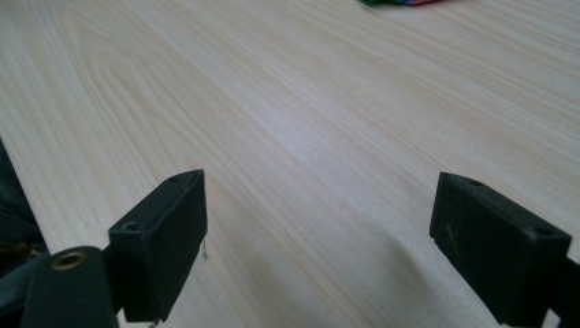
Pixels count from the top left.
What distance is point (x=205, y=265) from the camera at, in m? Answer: 0.117 m
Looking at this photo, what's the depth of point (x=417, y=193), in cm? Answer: 12.7 cm
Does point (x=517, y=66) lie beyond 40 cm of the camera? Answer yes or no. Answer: No
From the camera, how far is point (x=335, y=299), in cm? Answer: 10.7 cm
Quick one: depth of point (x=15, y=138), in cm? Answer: 16.0 cm
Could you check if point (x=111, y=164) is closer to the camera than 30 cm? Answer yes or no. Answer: Yes
